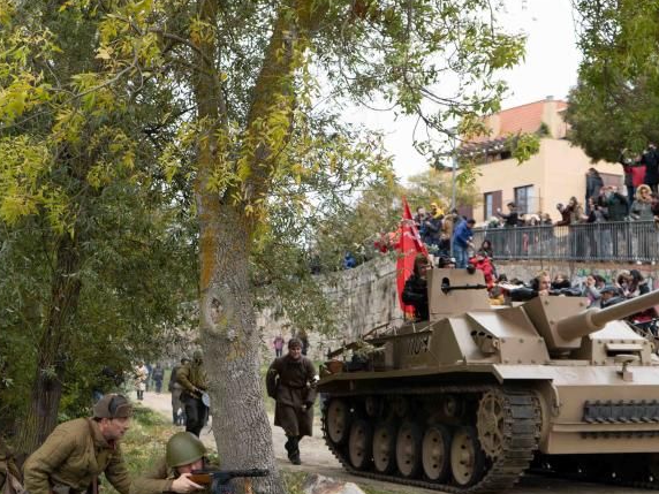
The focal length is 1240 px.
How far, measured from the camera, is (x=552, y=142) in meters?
52.4

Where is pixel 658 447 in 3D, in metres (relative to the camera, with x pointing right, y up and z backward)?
(3.83, -2.34, -14.48)

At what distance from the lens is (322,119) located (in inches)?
473

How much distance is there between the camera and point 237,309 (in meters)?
8.89

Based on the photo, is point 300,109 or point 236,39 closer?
point 300,109

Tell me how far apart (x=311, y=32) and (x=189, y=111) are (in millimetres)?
2851

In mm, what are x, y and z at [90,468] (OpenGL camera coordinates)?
(-1779, -1646, -9109)

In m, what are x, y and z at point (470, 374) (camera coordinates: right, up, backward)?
(1.69, -1.53, -14.86)

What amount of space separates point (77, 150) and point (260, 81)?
2.88 meters

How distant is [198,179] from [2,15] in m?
1.77

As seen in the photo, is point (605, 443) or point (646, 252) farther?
point (646, 252)

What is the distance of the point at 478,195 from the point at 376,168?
155ft

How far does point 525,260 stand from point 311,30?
754 inches

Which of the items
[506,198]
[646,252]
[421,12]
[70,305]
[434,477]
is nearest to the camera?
[421,12]

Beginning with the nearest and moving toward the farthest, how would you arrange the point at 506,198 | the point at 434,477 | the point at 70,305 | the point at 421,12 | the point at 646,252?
1. the point at 421,12
2. the point at 70,305
3. the point at 434,477
4. the point at 646,252
5. the point at 506,198

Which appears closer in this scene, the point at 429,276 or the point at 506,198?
the point at 429,276

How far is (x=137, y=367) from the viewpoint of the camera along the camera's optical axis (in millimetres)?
15814

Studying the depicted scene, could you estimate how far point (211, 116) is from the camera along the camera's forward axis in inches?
363

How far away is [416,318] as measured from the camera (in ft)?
55.6

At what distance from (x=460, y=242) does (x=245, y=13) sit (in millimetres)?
15415

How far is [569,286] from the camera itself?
69.5ft

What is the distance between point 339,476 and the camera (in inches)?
695

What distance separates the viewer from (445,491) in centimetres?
1528
